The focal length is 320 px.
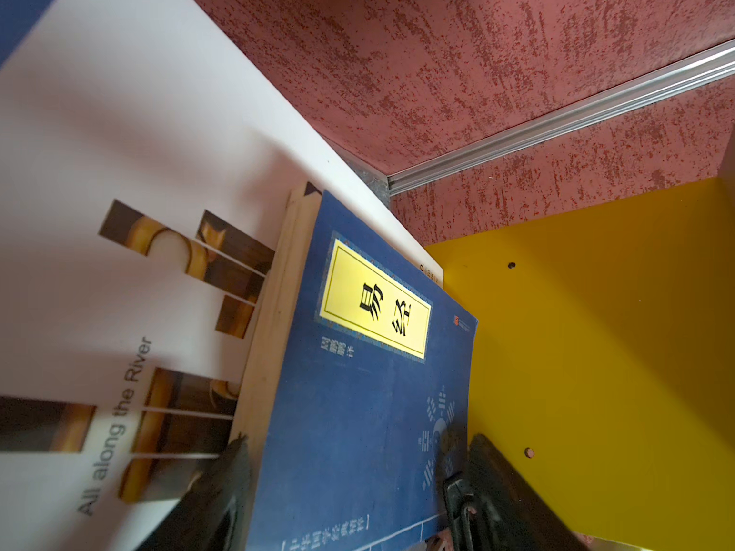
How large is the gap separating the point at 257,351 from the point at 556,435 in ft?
0.631

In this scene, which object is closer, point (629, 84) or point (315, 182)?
point (315, 182)

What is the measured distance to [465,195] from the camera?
690 millimetres

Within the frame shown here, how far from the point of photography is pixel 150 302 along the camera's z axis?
94 mm

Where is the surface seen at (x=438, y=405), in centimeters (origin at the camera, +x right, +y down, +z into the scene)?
(4.3, 7.3, 19.5)

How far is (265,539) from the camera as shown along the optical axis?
91mm

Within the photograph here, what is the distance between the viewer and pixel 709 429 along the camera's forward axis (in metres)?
0.166

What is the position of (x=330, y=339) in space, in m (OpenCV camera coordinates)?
(-0.015, 0.023, 0.124)

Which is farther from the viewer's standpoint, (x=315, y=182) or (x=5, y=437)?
(x=315, y=182)

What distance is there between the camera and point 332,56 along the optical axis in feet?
1.298

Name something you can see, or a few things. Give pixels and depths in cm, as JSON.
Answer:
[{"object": "large white book", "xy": [55, 236], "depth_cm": 7.8}, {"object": "navy book", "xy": [362, 384], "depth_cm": 13.6}]

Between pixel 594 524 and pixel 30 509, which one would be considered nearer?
pixel 30 509

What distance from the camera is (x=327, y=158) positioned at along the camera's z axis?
6.88 inches

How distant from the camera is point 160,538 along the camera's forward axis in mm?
61

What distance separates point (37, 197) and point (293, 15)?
35.5 centimetres

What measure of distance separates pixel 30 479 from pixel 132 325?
0.036 m

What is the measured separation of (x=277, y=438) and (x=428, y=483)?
0.374 feet

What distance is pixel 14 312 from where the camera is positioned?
0.071 m
